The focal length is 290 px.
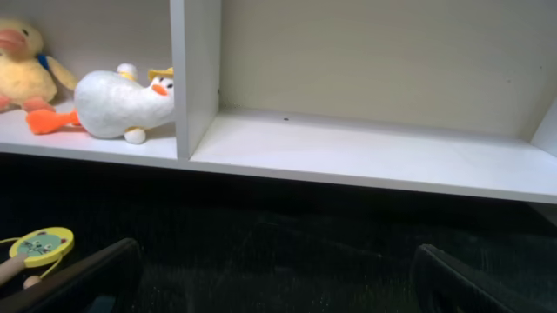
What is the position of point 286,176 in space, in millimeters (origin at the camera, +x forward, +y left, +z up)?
(311, -11, -19)

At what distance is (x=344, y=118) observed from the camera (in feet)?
1.55

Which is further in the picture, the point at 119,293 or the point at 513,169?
the point at 513,169

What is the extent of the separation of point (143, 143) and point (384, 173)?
274mm

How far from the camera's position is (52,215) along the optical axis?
0.35m

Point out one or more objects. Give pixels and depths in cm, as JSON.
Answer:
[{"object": "yellow rattle drum", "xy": [35, 245], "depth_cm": 27.5}, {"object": "white plush duck", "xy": [122, 103], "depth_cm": 29.7}]

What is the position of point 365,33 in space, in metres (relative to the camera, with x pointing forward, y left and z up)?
(0.414, -0.128, 0.184)

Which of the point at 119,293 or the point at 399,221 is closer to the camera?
the point at 119,293

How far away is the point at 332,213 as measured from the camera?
1.327ft

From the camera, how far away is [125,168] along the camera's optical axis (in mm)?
460

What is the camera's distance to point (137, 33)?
0.39 metres

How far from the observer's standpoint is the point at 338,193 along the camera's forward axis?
0.45m

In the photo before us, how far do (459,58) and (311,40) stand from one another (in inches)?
9.00

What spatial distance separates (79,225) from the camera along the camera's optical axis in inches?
13.29

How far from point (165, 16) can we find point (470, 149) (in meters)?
0.47

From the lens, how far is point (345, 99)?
46.0 centimetres

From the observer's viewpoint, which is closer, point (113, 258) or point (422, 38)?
point (113, 258)

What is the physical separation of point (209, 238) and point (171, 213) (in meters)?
0.07
